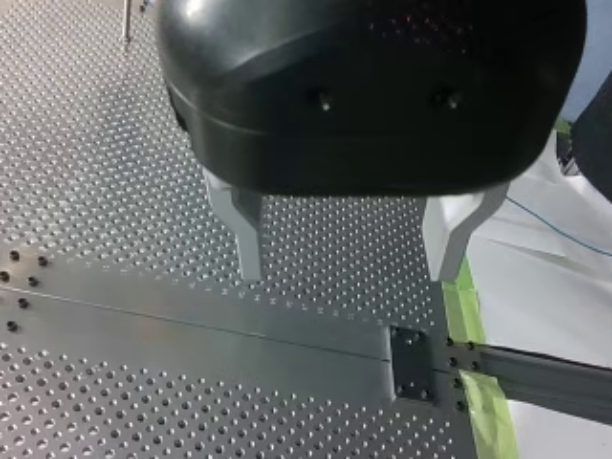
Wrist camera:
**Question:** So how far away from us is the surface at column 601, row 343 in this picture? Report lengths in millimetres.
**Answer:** Estimated at 829 mm.

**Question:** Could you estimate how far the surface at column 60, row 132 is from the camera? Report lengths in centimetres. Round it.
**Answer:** The camera is 81 cm from the surface at column 60, row 132.

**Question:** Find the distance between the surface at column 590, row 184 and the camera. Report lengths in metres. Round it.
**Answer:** Somewhere near 1.14 m.

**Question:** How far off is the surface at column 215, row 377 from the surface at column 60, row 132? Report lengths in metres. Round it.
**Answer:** 0.43 m

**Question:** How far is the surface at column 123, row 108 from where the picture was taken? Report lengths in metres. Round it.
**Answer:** Close to 0.89 m.

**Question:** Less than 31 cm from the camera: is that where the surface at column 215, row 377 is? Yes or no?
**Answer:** no

